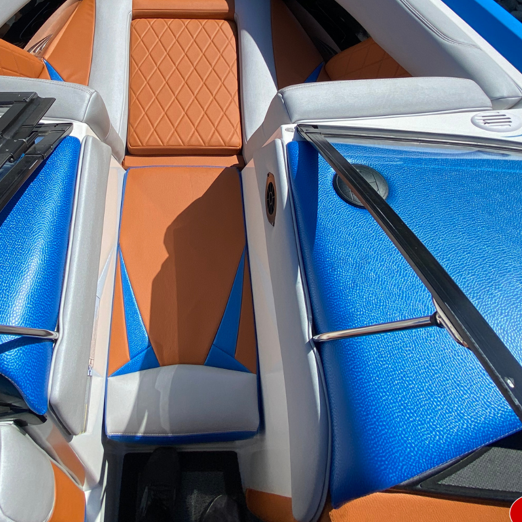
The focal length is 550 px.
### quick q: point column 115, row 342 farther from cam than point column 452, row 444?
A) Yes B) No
A

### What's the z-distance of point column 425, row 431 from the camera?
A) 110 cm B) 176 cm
A

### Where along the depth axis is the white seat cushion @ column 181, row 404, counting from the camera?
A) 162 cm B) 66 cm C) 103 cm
A

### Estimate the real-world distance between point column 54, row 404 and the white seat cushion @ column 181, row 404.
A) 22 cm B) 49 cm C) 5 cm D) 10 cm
B

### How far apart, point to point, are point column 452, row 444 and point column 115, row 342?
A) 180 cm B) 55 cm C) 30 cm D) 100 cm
D

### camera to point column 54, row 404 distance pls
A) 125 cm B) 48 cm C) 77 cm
A

